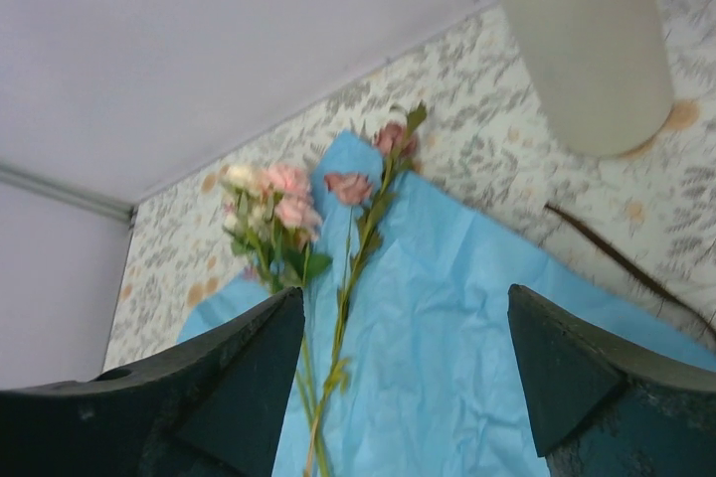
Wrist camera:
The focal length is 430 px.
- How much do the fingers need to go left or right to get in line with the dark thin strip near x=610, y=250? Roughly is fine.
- right by 16 cm
